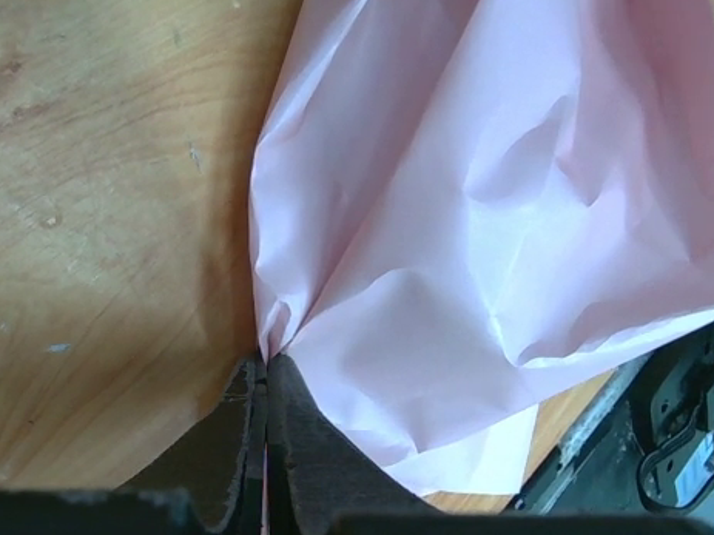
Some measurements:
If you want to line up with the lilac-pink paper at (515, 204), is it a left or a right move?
Right
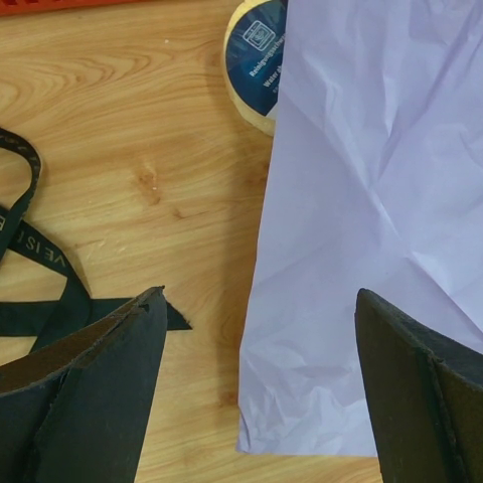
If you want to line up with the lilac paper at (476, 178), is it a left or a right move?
Right
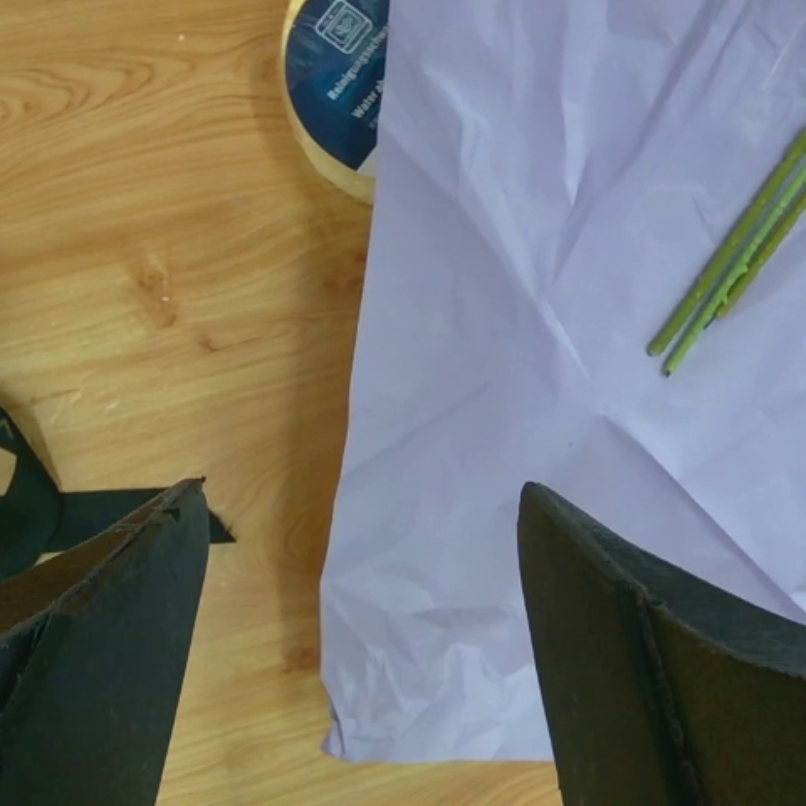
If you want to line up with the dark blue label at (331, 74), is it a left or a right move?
Left
